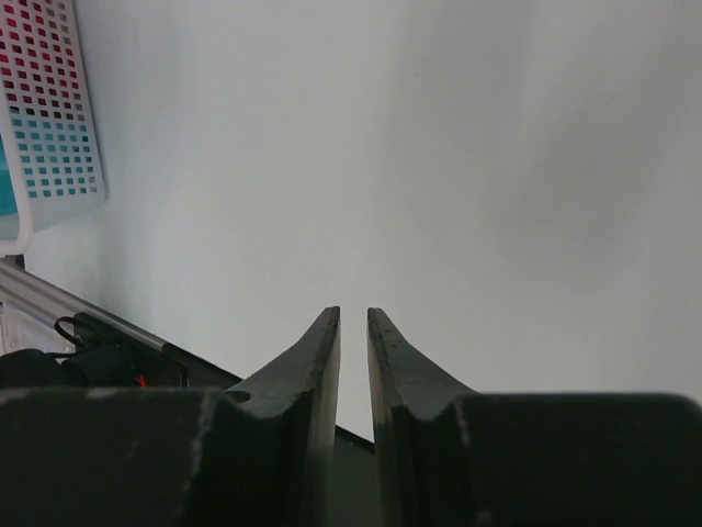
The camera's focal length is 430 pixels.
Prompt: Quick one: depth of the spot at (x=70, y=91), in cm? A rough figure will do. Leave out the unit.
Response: 43

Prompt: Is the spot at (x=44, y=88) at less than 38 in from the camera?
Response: Yes

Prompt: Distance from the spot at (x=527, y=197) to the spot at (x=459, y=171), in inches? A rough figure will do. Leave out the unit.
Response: 2

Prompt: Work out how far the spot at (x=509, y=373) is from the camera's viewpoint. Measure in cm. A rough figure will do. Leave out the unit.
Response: 31

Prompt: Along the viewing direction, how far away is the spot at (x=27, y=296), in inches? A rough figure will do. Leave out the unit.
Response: 24

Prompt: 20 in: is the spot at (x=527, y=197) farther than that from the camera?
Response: No

